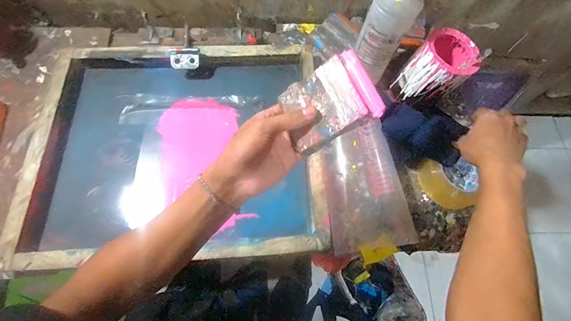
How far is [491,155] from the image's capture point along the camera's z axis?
1.223ft

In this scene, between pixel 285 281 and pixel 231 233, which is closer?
pixel 231 233

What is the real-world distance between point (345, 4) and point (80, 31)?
0.674 metres

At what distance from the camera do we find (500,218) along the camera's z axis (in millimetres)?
327

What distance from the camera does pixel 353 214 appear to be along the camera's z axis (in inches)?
22.03

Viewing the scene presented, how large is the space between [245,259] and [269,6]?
0.601 metres

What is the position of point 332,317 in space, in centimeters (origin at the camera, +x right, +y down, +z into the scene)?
(18.9, 62.6, 111.3)

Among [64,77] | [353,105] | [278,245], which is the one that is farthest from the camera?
[64,77]

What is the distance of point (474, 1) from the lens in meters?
0.704

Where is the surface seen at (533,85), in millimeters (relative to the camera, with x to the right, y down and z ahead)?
(871, -263, 995)

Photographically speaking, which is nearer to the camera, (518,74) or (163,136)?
(163,136)

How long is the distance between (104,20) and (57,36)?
0.119 meters

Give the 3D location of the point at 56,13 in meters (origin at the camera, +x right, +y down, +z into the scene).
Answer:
(-0.587, -0.375, 0.735)

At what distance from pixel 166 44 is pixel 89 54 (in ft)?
0.603

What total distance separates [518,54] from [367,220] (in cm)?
75.1

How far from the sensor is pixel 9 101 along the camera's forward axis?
2.108ft

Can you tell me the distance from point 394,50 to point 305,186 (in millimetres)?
320

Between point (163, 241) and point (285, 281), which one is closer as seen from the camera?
point (163, 241)

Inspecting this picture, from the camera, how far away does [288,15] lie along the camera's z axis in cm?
73.6

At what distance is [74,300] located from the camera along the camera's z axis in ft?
0.985

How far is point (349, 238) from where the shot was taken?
1.733 ft

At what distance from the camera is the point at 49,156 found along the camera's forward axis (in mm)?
562

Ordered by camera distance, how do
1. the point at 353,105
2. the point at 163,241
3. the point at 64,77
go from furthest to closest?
the point at 64,77 → the point at 163,241 → the point at 353,105
